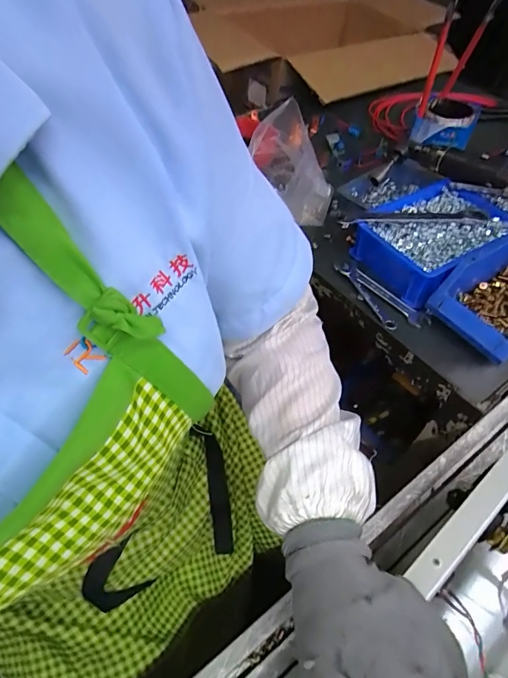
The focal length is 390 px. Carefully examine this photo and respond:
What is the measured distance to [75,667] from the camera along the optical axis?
410mm

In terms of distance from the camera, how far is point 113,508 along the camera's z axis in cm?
24.2

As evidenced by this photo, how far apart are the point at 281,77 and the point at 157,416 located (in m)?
0.933

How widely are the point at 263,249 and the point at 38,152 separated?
154mm

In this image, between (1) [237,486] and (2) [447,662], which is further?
(1) [237,486]

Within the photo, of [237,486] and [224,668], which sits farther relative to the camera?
[237,486]

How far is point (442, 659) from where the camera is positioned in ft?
0.673

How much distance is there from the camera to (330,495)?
0.883ft

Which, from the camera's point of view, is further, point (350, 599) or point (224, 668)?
point (224, 668)

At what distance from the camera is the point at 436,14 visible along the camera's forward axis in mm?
1028

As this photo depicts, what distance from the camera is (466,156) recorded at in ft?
1.895

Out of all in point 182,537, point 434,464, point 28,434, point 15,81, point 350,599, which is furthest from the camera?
point 182,537

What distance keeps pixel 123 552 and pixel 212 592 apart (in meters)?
0.169

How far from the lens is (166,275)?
0.707ft

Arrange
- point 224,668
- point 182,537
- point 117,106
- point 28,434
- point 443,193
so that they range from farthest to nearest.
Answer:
point 443,193
point 182,537
point 224,668
point 28,434
point 117,106

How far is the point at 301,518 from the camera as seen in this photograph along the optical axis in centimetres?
27.0

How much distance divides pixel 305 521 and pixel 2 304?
0.224m

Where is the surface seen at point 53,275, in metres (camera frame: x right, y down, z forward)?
(-0.091, -0.028, 0.178)

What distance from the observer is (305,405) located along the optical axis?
315 mm

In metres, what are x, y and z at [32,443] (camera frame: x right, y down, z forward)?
(-0.111, 0.052, 0.197)

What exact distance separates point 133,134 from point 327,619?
27.2cm

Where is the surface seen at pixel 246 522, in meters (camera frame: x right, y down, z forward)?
(-0.010, 0.246, 0.528)

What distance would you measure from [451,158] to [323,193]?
0.632 feet
